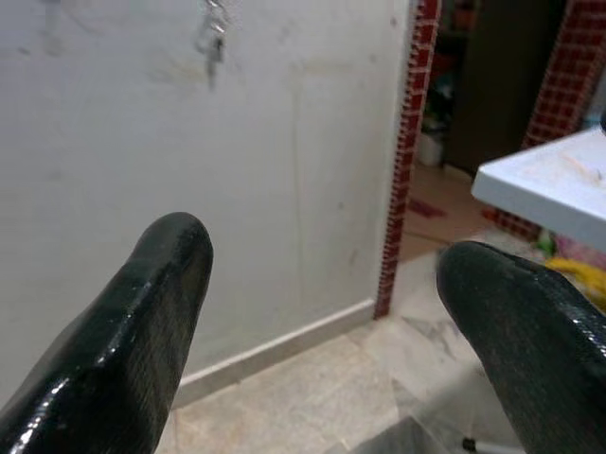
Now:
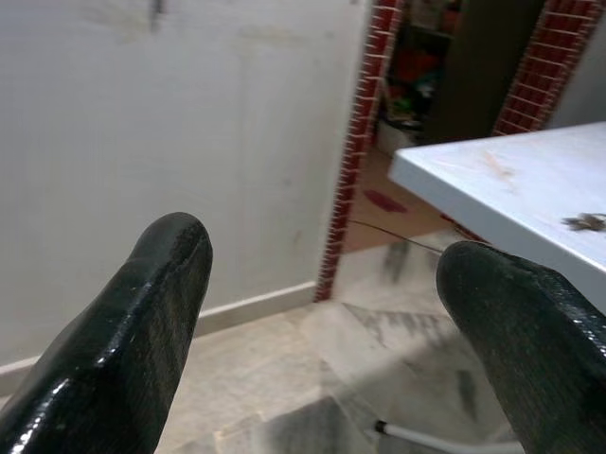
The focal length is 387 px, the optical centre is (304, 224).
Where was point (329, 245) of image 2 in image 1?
[384, 261]
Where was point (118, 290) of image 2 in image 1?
on the gripper
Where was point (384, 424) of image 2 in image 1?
[473, 442]
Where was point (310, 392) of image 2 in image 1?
[388, 414]
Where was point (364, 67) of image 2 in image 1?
[408, 83]
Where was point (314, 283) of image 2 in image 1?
[373, 300]
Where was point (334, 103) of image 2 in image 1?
[381, 122]
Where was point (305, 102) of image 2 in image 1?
[354, 125]
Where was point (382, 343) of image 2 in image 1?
[450, 355]
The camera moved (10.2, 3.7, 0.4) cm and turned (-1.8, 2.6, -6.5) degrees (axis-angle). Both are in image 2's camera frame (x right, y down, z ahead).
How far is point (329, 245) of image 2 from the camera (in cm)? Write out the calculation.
Match in image 1: (384, 261)
Lens distortion: small
With the camera's turn undone = (384, 261) rotated by (1.8, -2.6, 6.5) degrees = (362, 256)
Disparity in x = 362 - 329 = 33 px
Pixels from centre = 362 - 304 = 58 px
Depth = (focal length * move right - pixels from centre * move ahead) / disparity = (387 * 10.2 - 58 * 0.4) / 33 = (3947.4 - 23.2) / 33 = 3924.2 / 33 = 118.9 cm
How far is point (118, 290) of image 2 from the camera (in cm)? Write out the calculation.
Match in image 1: it moves with the camera, so can't triangulate
Depth by eye ≈ 6.6 cm
